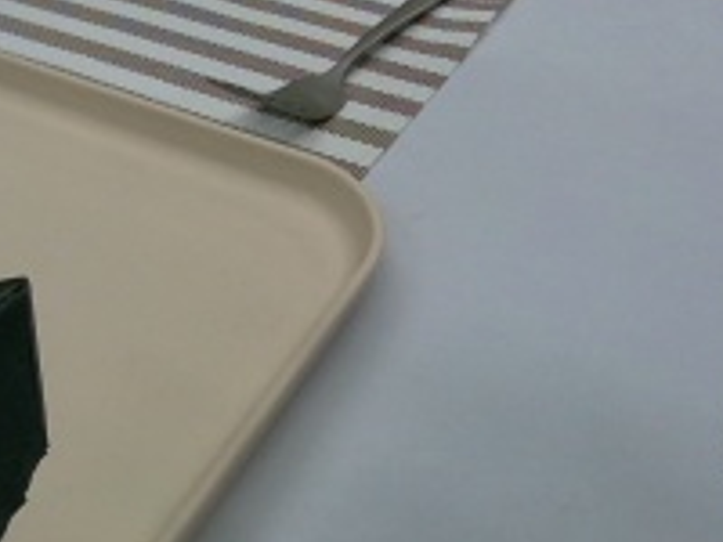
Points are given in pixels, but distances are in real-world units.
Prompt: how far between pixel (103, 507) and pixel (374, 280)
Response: 88 mm.

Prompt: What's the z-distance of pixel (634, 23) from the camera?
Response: 331 mm.

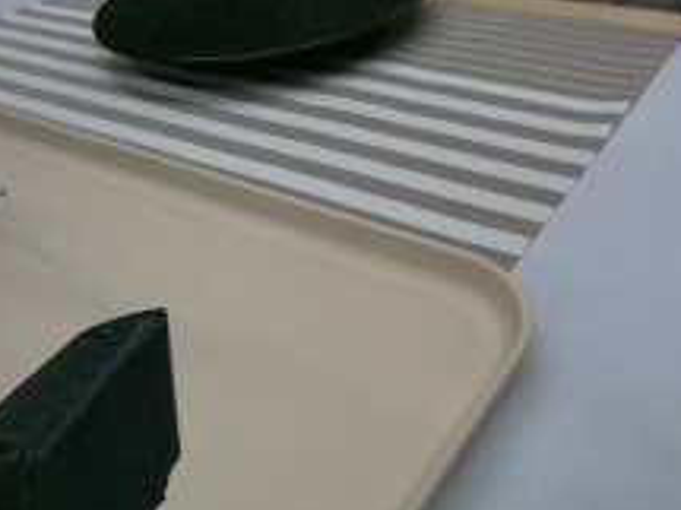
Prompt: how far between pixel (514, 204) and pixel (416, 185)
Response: 43 mm.

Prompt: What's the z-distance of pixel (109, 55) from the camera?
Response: 446 mm.

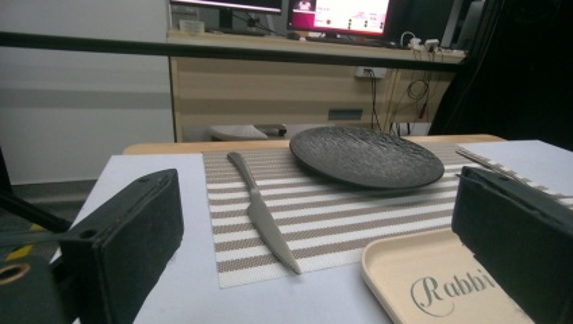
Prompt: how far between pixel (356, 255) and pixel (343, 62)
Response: 1086 mm.

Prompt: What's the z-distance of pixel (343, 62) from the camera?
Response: 1202 mm.

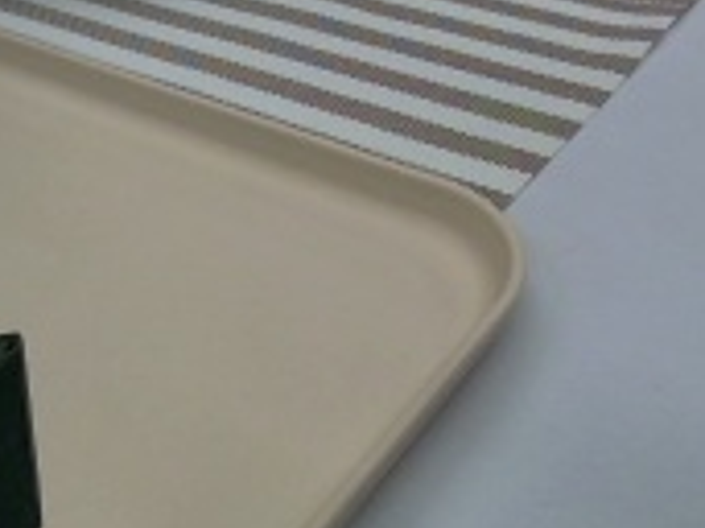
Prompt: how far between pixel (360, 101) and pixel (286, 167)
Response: 49 mm.

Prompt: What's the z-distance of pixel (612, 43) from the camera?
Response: 312 mm.

